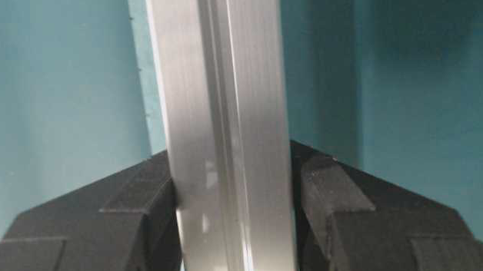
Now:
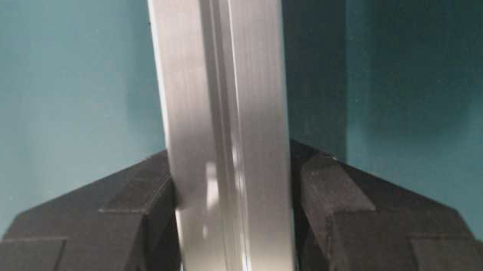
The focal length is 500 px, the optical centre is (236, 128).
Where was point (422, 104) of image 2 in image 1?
[379, 96]
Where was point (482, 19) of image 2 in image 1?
[427, 23]
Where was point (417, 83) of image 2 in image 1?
[373, 78]
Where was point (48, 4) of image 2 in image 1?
[55, 12]
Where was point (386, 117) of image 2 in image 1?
[348, 107]
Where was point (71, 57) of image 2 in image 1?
[76, 57]
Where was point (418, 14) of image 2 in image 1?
[372, 19]
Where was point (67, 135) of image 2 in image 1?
[73, 125]
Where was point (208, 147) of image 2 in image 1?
moved
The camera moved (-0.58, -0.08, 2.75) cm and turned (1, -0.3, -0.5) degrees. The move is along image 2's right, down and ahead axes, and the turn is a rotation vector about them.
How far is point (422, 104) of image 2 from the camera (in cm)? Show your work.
Same point in image 1: (379, 96)
Lens distortion: small
Without the rotation = (379, 96) rotated by (-1, 0.3, 0.5) degrees = (382, 106)
Parallax in x = 382 − 422 = -40 px
Pixels from centre = 382 − 236 = 146 px
Depth = (focal length × move right − pixels from centre × move ahead) / parallax = (500 × (-0.58) − 146 × 2.75) / (-40) = (-290 − 401.5) / (-40) = -691.5 / (-40) = 17.3 cm
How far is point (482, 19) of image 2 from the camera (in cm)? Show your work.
Same point in image 1: (427, 23)
Lens distortion: small
Without the rotation = (427, 23) rotated by (-1, 0.3, 0.5) degrees = (430, 34)
Parallax in x = 430 − 482 = -52 px
Pixels from centre = 430 − 236 = 194 px
Depth = (focal length × move right − pixels from centre × move ahead) / parallax = (500 × (-0.58) − 194 × 2.75) / (-52) = (-290 − 533.5) / (-52) = -823.5 / (-52) = 15.8 cm
